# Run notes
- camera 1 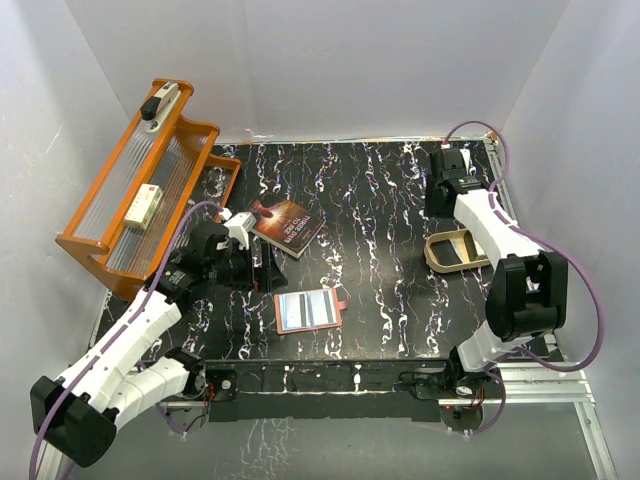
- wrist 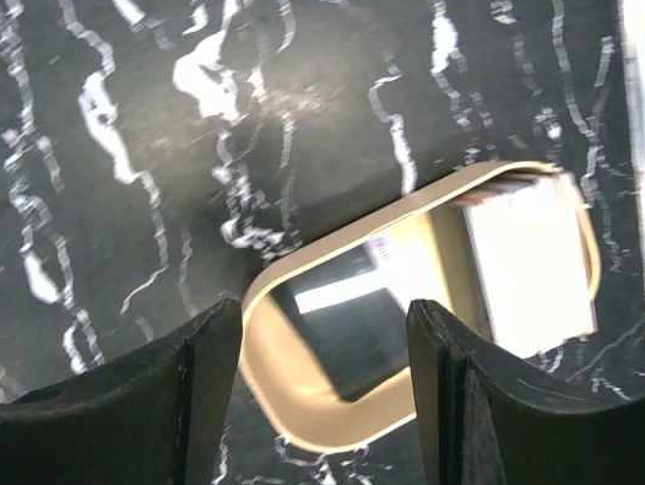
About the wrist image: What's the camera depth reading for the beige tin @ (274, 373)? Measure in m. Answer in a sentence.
From the lens, the beige tin @ (274, 373) is about 0.260 m away.
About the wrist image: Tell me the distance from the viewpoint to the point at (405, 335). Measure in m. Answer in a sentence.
The image puts the point at (405, 335) at a depth of 0.273 m.
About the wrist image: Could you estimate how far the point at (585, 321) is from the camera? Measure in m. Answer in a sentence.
Relative to the camera, the point at (585, 321) sits at a depth of 0.233 m.
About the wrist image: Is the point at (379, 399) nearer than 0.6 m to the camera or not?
yes
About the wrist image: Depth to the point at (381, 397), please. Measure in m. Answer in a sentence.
Along the camera's viewing axis, the point at (381, 397) is 0.270 m out.
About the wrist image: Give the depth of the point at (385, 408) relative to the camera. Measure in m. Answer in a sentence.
The point at (385, 408) is at a depth of 0.262 m.
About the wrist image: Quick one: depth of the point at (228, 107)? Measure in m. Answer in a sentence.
The estimated depth of the point at (228, 107) from the camera is 0.247 m.
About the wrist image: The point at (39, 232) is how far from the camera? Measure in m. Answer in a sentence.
In camera coordinates, the point at (39, 232) has a depth of 0.245 m.
